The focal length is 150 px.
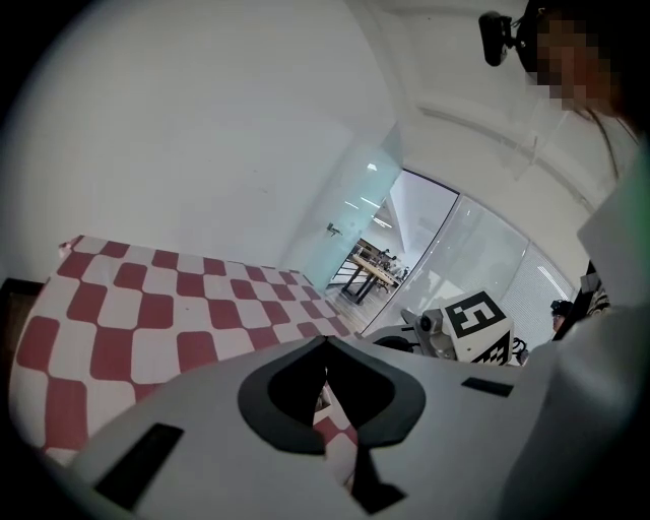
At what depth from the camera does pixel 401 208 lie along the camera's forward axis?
95.04 inches

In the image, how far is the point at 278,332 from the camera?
13.31 inches

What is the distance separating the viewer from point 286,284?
0.560 m

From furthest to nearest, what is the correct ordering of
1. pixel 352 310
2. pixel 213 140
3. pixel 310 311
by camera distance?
pixel 352 310, pixel 213 140, pixel 310 311

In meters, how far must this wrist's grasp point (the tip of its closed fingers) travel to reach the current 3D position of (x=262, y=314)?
0.310

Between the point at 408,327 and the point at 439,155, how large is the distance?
255.0 cm

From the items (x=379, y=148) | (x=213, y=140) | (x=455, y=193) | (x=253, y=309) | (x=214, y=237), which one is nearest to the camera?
(x=253, y=309)

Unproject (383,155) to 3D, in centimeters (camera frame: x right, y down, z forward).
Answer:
(66.5, -118.3, 146.3)

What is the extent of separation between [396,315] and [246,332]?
6.588ft

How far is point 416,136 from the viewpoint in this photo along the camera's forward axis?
1.713 metres

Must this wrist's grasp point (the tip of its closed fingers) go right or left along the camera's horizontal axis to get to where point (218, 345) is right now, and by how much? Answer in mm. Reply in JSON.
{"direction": "left", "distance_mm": 195}

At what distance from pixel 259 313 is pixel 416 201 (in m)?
2.621

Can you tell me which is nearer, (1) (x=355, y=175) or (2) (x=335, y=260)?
(1) (x=355, y=175)

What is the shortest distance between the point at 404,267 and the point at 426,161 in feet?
5.995

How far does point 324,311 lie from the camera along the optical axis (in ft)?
1.792

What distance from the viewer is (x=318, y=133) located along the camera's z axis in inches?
36.11

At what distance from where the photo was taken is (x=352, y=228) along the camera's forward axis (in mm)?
1934

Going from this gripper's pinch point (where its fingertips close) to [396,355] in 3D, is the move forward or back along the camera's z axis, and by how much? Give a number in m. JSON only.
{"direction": "back", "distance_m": 0.042}

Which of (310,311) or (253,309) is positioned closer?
(253,309)

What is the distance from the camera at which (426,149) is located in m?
1.663

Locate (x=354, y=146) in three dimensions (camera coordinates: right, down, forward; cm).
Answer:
(28.0, -104.1, 119.2)

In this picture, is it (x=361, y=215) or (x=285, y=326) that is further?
(x=361, y=215)

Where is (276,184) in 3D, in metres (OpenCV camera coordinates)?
(-0.328, -0.535, 0.977)

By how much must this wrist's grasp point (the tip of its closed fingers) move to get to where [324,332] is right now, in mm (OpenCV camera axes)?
(-7, 161, 326)

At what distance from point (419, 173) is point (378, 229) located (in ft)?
4.659

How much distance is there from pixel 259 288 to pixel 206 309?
0.599 feet

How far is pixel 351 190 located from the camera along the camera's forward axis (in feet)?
4.953
